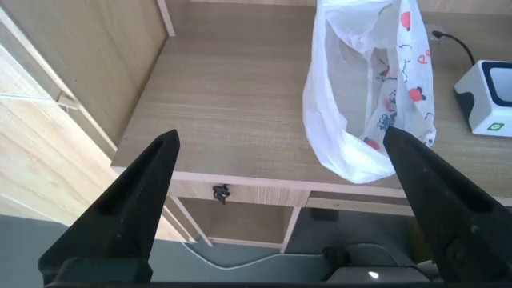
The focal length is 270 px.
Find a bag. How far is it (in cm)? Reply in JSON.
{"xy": [369, 94], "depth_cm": 46.6}
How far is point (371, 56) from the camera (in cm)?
51.0
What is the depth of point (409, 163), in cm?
10.7
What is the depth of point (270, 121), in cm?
44.0
